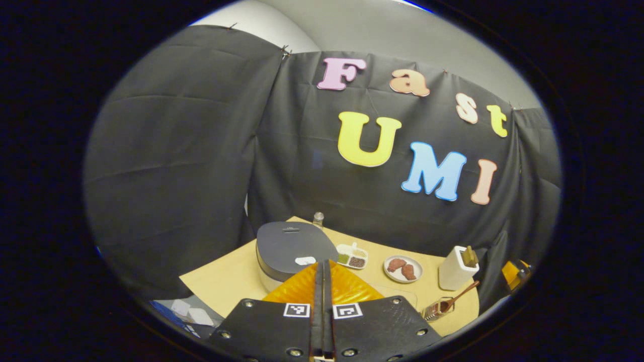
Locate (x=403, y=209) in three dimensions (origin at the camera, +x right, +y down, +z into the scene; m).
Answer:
(0.470, 0.162, 0.837)

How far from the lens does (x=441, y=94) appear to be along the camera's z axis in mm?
613

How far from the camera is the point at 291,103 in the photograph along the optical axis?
958mm

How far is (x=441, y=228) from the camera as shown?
2.502 feet

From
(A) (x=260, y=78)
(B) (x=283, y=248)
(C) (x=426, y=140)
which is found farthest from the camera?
(A) (x=260, y=78)

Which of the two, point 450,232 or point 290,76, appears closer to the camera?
point 450,232

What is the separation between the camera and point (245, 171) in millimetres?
991

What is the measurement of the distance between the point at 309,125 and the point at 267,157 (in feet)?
1.262

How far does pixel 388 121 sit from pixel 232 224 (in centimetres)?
122.3

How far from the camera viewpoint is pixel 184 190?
63.5 cm

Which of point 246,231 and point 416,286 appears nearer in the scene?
point 416,286

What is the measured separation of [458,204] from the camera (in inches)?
27.71

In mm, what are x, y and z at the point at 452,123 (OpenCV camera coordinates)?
(760, -411, 638)

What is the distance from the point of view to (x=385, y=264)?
62.5 cm

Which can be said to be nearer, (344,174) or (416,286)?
(416,286)

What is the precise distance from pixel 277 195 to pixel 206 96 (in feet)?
2.927

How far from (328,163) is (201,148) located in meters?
0.759

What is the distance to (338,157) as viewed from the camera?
0.916m

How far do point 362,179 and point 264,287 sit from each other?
2.534ft

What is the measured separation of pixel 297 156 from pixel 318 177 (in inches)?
8.09

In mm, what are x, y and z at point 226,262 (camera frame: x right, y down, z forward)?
(-384, 348, 485)

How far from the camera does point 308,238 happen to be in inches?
19.19

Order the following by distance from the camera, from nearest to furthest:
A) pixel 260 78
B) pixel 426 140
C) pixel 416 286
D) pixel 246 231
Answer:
pixel 416 286, pixel 426 140, pixel 260 78, pixel 246 231
